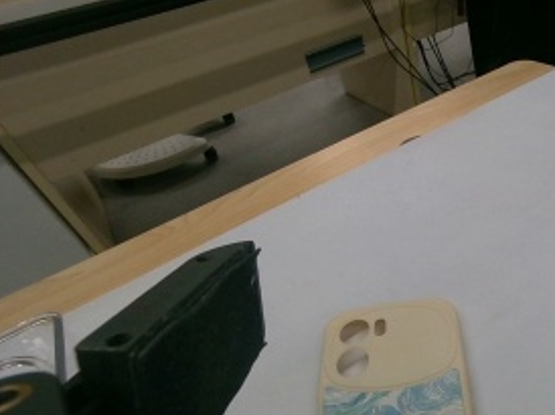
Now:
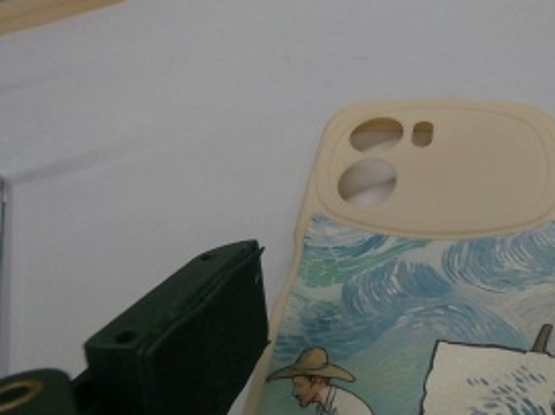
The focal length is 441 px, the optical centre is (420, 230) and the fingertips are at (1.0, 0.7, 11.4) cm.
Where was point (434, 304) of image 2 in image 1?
out of view
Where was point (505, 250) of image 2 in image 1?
[429, 389]
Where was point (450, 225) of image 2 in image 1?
[399, 380]
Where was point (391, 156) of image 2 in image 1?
[364, 344]
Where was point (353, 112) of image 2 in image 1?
[339, 318]
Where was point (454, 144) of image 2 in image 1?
[398, 330]
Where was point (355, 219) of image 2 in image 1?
[348, 385]
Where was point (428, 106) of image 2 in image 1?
[380, 308]
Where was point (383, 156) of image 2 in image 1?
[360, 345]
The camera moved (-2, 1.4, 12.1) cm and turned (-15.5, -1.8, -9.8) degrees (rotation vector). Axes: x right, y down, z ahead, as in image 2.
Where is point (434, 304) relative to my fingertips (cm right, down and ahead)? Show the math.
In image 1: out of view, so can't triangulate
Depth by eye ≈ 11.1 cm
Right of the camera = (x - centre x) · depth / focal length = (434 - 420) · 11.1 / 441 = 0.4 cm
Down from the camera = (y - centre y) · depth / focal length = (304 - 230) · 11.1 / 441 = 1.9 cm
Offset = (right, down, depth) - fingertips = (0.4, 1.9, 11.1) - (1.0, 0.7, 11.4) = (-0.6, 1.2, -0.3) cm
If I closed now, would that point be between the fingertips? yes
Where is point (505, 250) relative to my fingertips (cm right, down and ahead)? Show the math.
In image 1: (429, 389)
Lens distortion: small
Without the rotation = (429, 389) rotated by (15.5, 1.8, 9.8) degrees = (426, 264)
Shift in x = 426 - 505 = -79 px
Pixels from centre = 426 - 420 = 6 px
Depth = (focal length · move right - pixels from centre · move ahead) / shift = (441 · (-2) - 6 · 12.1) / (-79) = (-882 - 72.6) / (-79) = -954.6 / (-79) = 12.1 cm
Right of the camera = (x - centre x) · depth / focal length = (505 - 420) · 12.1 / 441 = 2.3 cm
Down from the camera = (y - centre y) · depth / focal length = (250 - 230) · 12.1 / 441 = 0.5 cm
Offset = (right, down, depth) - fingertips = (2.3, 0.5, 12.1) - (1.0, 0.7, 11.4) = (1.3, -0.2, 0.7) cm
If I closed now, would that point be between the fingertips? maybe
